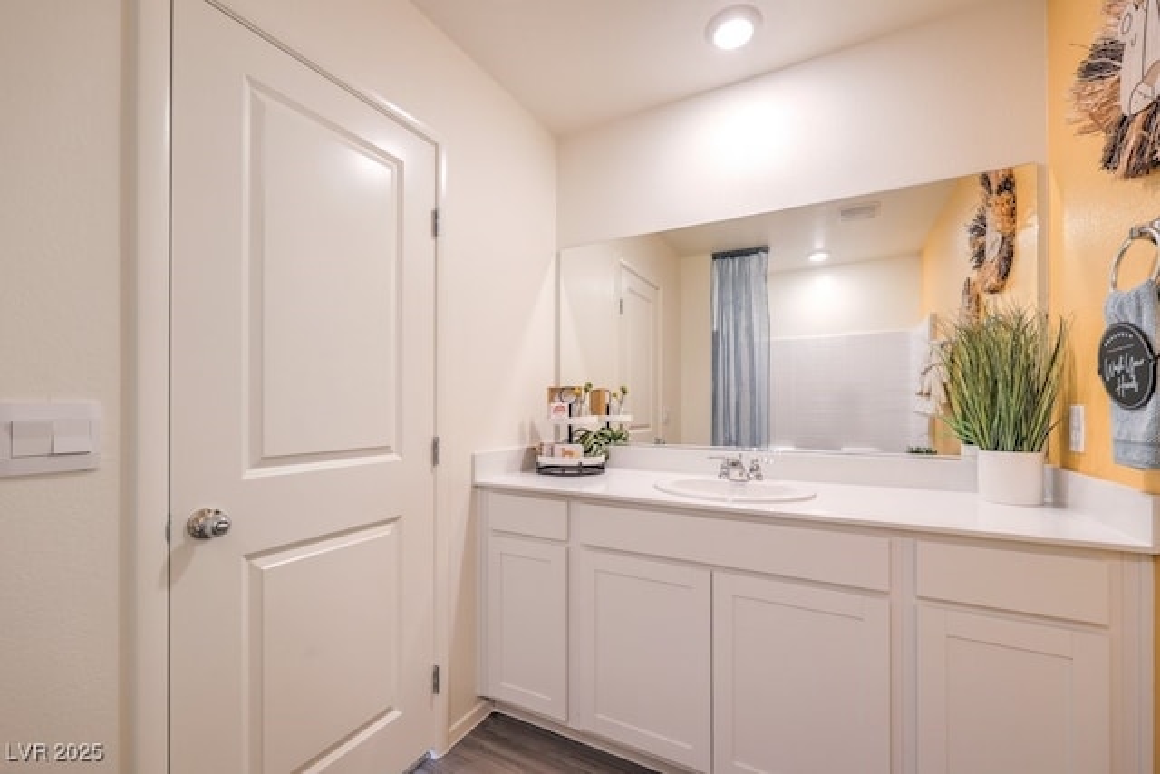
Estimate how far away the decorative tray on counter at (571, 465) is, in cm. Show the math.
Edge pixels: (535, 466), (605, 465)
Physical size ≈ 29.1 cm
Apparent size = √((605 - 535)² + (466 - 465)²) = 70 px
Focal length ≈ 480 px
Depth = focal length · physical size / apparent size = 480 · 29.1 / 70 = 199.5 cm
